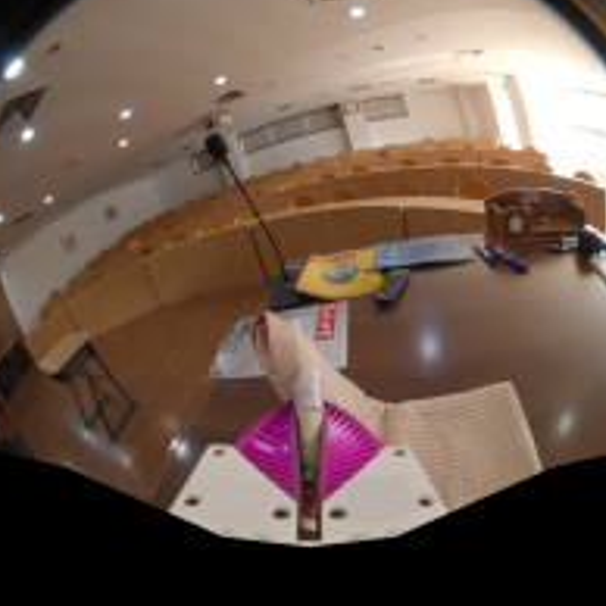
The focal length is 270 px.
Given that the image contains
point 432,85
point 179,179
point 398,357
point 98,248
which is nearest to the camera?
point 398,357

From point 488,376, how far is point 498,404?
0.217 ft

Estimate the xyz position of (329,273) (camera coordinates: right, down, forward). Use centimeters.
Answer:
(7.2, -8.1, 73.9)

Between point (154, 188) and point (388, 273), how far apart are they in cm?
867.2

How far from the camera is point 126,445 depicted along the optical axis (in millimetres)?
1494

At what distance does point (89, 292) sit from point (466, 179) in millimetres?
5196

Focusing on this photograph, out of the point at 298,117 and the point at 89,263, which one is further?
the point at 298,117

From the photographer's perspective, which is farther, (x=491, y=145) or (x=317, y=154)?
(x=317, y=154)

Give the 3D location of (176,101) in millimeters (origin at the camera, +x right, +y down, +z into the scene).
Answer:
(-1469, -2288, 2202)

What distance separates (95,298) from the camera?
3.336m

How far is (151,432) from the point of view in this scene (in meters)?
1.585

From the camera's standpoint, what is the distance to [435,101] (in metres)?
4.811

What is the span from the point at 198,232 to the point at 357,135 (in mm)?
4573

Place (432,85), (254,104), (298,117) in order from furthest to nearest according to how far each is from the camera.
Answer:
(298,117) > (432,85) > (254,104)

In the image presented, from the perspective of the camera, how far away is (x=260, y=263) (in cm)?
307.2

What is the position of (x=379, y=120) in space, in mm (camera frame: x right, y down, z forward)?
(1865, -4515, 5454)

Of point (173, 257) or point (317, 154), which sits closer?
point (173, 257)

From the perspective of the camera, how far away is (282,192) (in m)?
3.698

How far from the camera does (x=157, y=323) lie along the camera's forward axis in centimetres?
322.6

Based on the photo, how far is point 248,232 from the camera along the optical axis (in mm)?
2902

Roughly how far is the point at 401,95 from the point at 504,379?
7.368 meters

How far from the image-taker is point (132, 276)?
3451 mm

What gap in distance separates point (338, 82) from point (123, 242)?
6.103m
